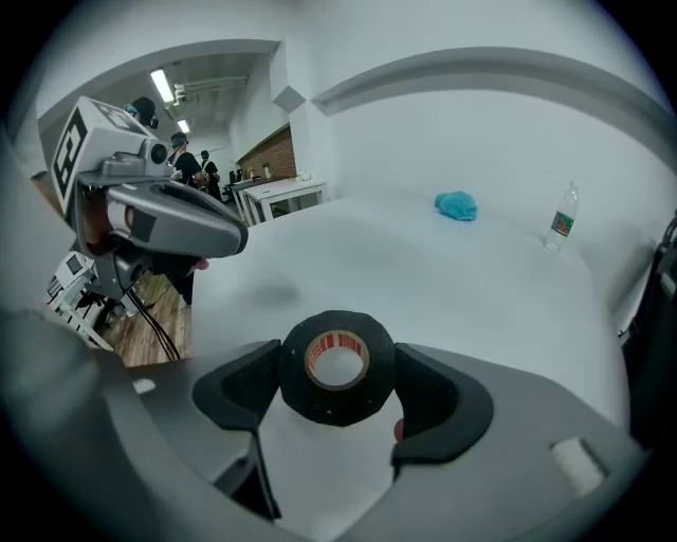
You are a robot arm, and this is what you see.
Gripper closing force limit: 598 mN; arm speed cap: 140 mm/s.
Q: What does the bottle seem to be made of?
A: The bottle seems to be made of clear plastic.
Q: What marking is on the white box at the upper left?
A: Black-and-white square marker pattern
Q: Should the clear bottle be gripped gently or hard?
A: Gently
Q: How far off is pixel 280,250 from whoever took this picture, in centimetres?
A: Roughly 34.9 cm.
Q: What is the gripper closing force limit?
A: The gripper closing force limit is 598 mN.
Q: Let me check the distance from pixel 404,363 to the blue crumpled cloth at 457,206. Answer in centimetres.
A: Roughly 54.2 cm.
